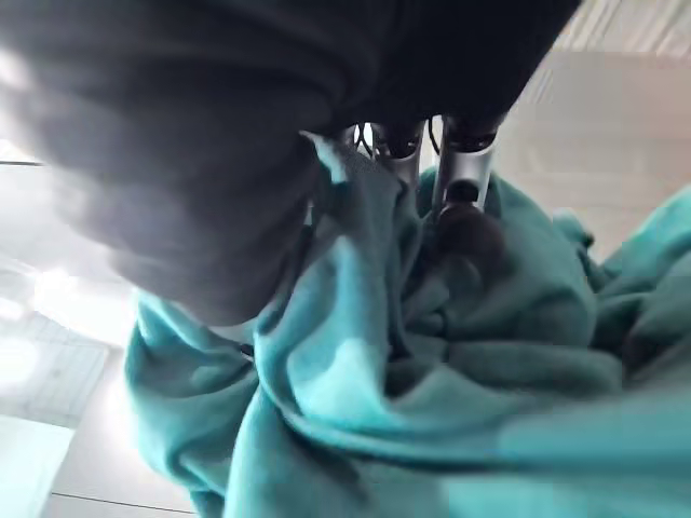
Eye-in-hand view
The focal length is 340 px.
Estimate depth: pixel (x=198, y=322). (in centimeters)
9.1 centimeters.

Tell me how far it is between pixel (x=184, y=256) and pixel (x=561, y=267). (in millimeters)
127 millimeters.

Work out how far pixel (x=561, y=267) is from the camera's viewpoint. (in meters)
0.125 meters.

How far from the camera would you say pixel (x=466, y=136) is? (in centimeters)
9.9 centimeters.

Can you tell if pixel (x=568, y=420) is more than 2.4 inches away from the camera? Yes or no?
Yes.

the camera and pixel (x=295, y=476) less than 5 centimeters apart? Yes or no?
No.

